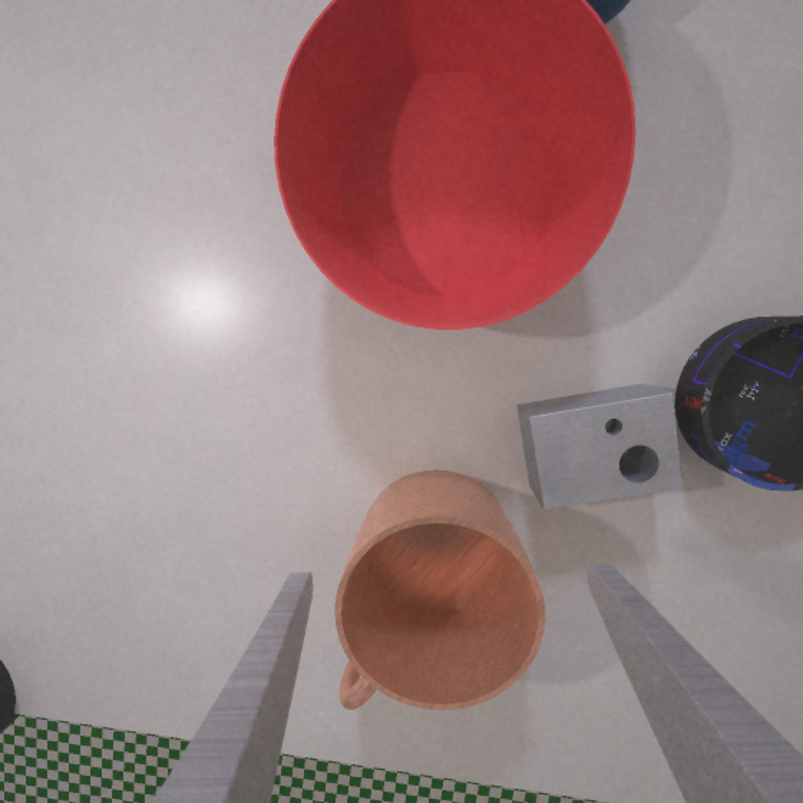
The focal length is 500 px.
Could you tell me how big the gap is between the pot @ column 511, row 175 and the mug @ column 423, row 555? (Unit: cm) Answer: 8.3
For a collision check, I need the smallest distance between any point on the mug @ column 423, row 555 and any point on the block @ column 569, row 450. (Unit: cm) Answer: 1.9
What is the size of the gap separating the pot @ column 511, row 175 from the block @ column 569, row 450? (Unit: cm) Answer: 5.5
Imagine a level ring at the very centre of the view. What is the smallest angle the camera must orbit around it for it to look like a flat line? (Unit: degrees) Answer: 81
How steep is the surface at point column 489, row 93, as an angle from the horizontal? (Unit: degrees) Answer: 0
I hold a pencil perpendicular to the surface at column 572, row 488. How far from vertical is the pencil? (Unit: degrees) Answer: 0
